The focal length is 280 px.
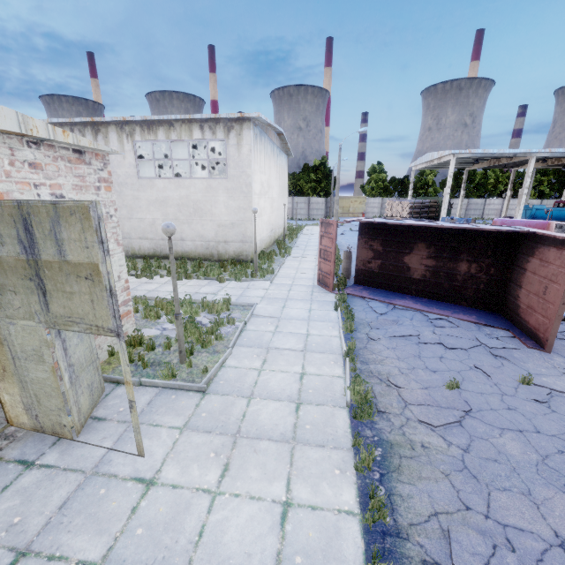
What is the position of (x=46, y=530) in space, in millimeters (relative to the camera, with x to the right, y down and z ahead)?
(-2973, 3118, 3557)

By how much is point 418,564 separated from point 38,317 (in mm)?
5824

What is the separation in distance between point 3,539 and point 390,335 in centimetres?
861

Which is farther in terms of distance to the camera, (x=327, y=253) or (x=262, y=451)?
(x=327, y=253)

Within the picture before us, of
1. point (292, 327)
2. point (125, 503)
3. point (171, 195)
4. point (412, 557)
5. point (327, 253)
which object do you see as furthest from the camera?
point (171, 195)

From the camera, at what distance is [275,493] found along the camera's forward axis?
4.01 metres

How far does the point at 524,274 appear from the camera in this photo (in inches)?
344

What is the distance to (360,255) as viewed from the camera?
12672 mm

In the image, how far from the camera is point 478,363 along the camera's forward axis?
23.6 ft

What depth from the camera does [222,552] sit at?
335cm

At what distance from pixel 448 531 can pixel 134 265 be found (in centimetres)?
1623

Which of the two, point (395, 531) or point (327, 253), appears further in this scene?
point (327, 253)

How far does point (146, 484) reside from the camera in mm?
4129

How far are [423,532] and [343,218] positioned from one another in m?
52.1

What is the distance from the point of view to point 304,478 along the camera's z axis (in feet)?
13.9

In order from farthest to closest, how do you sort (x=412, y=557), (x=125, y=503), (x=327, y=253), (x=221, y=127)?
(x=221, y=127)
(x=327, y=253)
(x=125, y=503)
(x=412, y=557)

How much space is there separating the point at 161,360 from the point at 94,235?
15.2 feet

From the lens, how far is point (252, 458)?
454 cm

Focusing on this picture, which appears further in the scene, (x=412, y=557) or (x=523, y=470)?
(x=523, y=470)

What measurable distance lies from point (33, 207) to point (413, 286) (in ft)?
38.5

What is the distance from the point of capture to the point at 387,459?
14.9 ft

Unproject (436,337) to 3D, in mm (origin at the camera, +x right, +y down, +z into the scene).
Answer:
(4588, 1643, 8414)

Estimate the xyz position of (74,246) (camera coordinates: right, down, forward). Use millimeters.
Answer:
(-2607, -448, 3543)
